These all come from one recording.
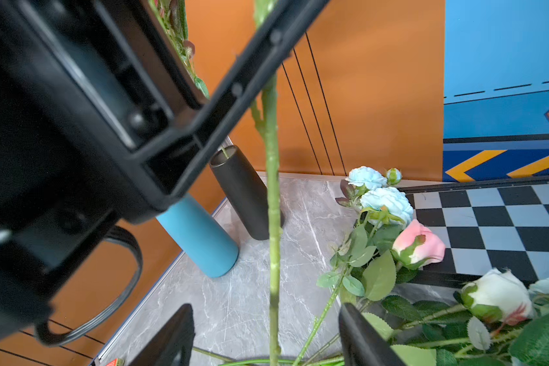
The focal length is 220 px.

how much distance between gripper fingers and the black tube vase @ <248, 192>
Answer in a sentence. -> From the fingertips, the distance to the black tube vase @ <248, 192> comes to 36.1 cm.
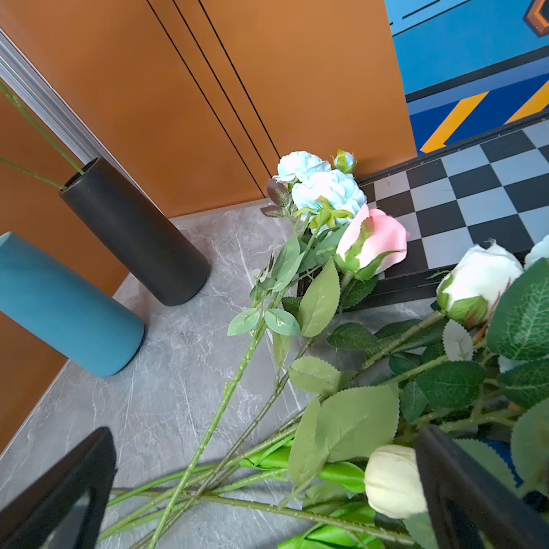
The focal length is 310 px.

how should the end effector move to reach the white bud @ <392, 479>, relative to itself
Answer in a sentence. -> My fingers reach the white bud @ <392, 479> once I move 7.0 cm right, 8.5 cm down and 4.1 cm forward.
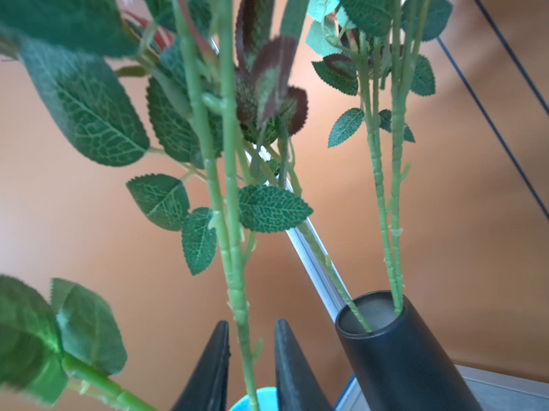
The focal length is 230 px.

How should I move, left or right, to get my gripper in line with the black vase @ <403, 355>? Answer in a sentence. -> The black vase @ <403, 355> lies to the gripper's right.
